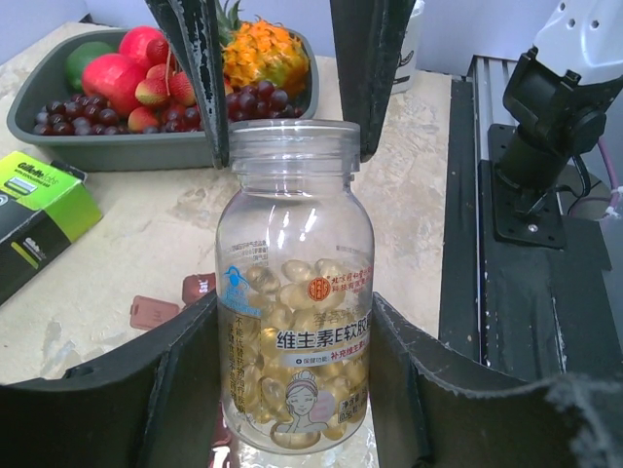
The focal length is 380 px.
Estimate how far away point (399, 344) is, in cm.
9.3
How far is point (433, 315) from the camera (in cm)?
34.6
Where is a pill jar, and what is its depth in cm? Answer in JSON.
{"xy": [295, 238], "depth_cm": 10.1}
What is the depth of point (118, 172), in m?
0.45
